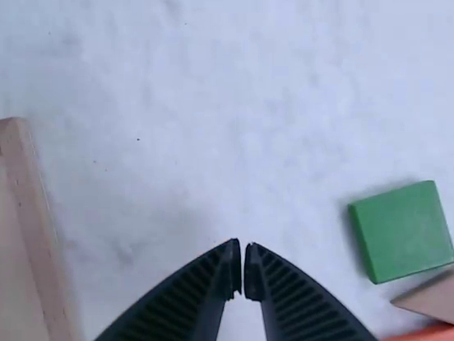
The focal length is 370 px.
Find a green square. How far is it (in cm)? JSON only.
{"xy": [400, 224], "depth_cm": 16.3}
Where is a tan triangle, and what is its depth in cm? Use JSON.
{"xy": [452, 298], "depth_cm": 16.5}
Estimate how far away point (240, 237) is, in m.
0.175
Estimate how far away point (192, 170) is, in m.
0.175
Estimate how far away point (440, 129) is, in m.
0.169
